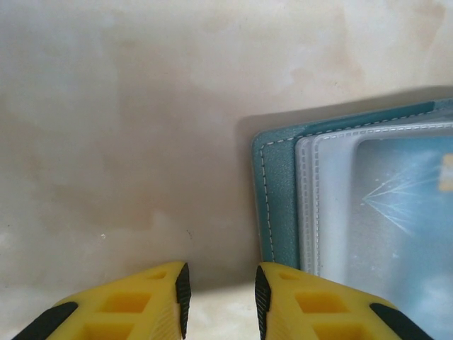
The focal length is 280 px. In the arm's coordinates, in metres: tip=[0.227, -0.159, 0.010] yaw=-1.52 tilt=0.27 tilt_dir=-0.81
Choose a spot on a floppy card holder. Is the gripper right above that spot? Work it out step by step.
Floppy card holder: at (279, 197)
Going straight down, the gripper lands at: (223, 272)
Offset right in the picture ≈ 0.016 m
Offset up in the picture ≈ 0.027 m
Picture right, in the arm's axes = (cos(yaw), sin(yaw)) = (cos(-1.52), sin(-1.52)) = (0.051, -0.999)
Picture up, in the arm's axes = (-sin(yaw), cos(yaw)) = (0.999, 0.051)
Move = offset right × picture right + offset up × picture up = 0.016 × (0.051, -0.999) + 0.027 × (0.999, 0.051) = (0.028, -0.015) m
New position = tip + move = (0.227, -0.159) + (0.028, -0.015) = (0.255, -0.174) m
Length of the move = √(0.028² + (-0.015)²) = 0.032 m
Lined up (within 0.02 m)? 0.032 ≥ 0.02, so no
